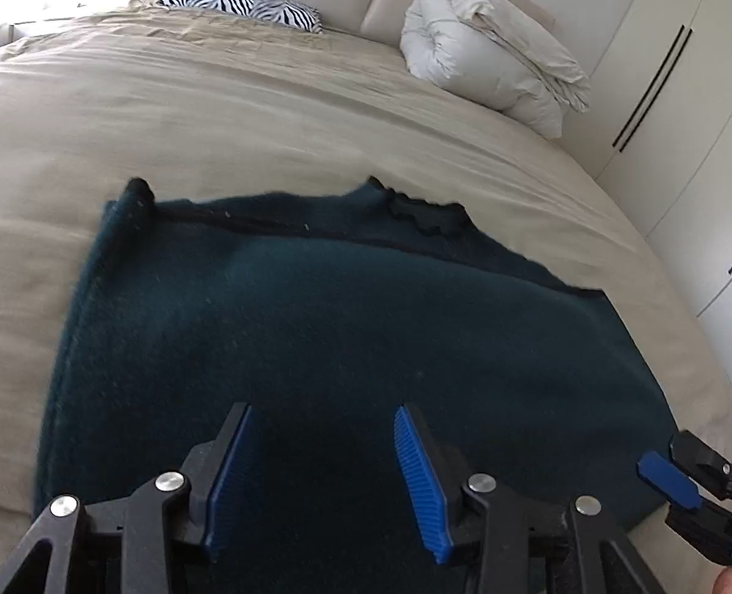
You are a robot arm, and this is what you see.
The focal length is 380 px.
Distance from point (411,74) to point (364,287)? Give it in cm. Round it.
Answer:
approx. 116 centimeters
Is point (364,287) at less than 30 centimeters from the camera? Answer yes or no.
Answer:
yes
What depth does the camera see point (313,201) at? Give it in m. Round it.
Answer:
approx. 0.27 meters
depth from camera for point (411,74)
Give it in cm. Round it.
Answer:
approx. 110 centimeters
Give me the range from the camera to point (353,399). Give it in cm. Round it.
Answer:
approx. 17 centimeters
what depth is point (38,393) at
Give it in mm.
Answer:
approx. 111 millimeters
